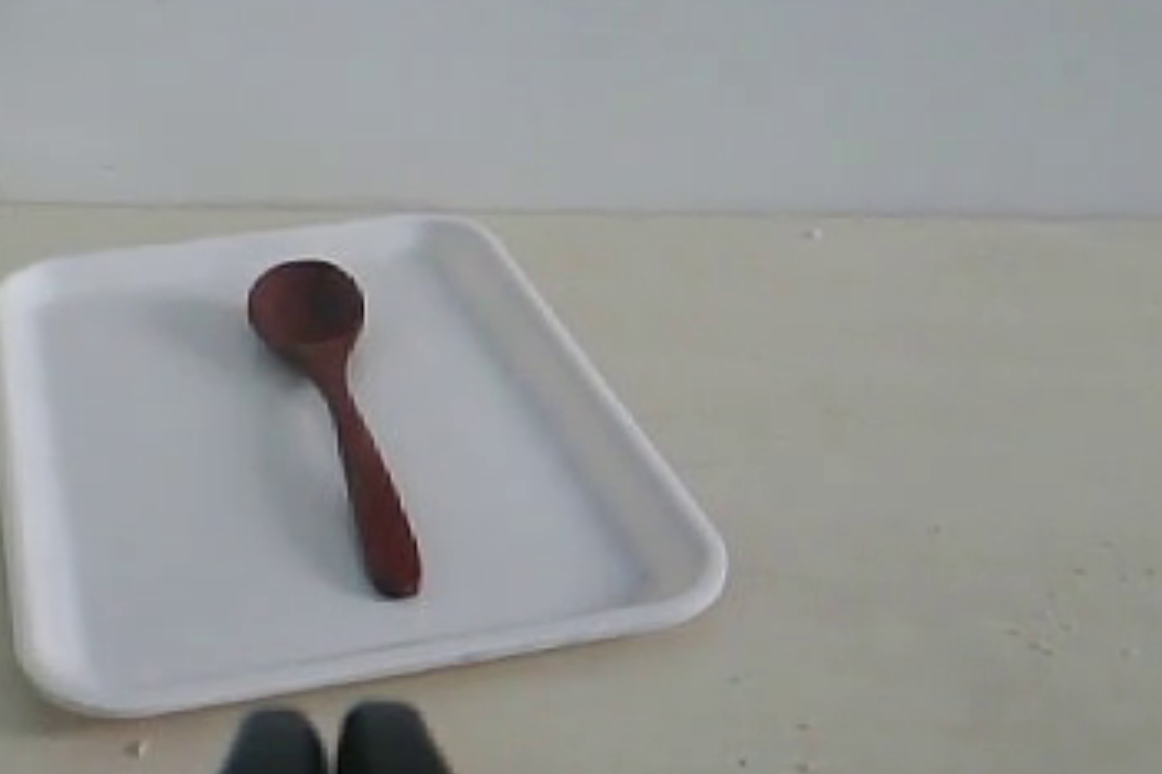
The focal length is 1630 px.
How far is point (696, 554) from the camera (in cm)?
46.1
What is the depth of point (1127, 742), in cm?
40.3
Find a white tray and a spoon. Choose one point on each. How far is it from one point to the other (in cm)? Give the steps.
White tray: at (173, 504), depth ≈ 49.6 cm
Spoon: at (306, 305), depth ≈ 57.3 cm
Difference across the image ≈ 7.5 cm
Depth difference = 57.3 − 49.6 = 7.7 cm
Distance = √(difference across the image² + depth difference²) = √(7.5² + 7.7²) = 10.7 cm
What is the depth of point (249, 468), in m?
0.51
